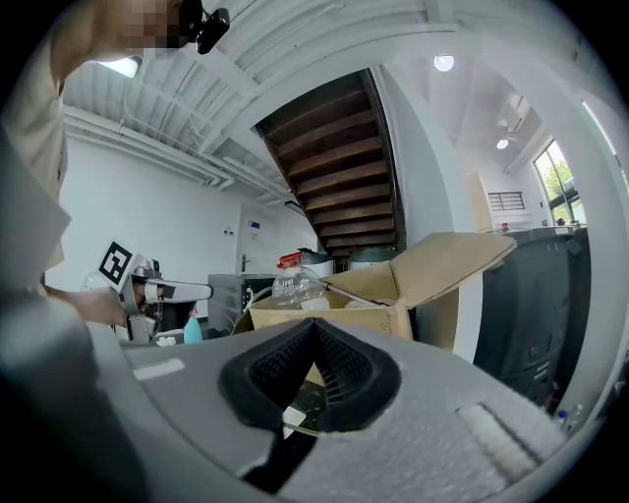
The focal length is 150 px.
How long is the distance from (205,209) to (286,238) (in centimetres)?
188.1

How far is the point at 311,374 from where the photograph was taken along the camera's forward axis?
0.368 m

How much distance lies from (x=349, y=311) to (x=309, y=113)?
5.402 feet

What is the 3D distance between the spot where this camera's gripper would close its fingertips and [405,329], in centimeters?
28.4

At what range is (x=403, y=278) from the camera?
36.3 centimetres

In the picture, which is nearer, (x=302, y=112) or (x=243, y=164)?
(x=302, y=112)

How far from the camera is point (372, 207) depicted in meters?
1.810

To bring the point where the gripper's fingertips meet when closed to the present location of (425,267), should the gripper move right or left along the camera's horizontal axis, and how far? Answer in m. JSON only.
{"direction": "right", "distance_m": 0.285}

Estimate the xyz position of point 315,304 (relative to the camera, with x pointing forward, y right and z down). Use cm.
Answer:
(60.7, 0.4, 23.9)

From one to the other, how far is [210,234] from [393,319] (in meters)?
2.615

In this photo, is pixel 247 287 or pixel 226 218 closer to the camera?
pixel 247 287

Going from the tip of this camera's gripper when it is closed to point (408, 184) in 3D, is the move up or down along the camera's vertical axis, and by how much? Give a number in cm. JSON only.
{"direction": "up", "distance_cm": 64.9}

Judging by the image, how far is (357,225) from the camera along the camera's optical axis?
211.1 centimetres

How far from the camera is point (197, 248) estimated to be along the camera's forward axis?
1896 millimetres

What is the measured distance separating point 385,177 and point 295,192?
3.671ft

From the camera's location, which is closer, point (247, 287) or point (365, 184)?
point (247, 287)

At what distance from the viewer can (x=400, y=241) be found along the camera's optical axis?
78.37 inches

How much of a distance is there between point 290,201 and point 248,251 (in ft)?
4.190

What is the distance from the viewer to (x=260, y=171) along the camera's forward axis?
2.207 metres

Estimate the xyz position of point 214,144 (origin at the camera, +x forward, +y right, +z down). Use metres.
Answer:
(1.356, -1.194, -1.230)

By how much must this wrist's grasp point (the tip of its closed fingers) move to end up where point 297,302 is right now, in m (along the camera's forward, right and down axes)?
(0.495, -0.068, 0.176)

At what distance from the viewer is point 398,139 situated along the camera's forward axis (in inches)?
44.43

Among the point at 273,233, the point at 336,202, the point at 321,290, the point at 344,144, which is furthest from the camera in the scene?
the point at 273,233

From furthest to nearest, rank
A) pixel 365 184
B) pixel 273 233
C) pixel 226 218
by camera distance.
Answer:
pixel 273 233 → pixel 226 218 → pixel 365 184

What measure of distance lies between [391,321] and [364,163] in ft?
5.545

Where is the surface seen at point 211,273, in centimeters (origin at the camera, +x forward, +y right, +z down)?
(206.1, -163.6, 40.8)

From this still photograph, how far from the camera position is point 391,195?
5.049 feet
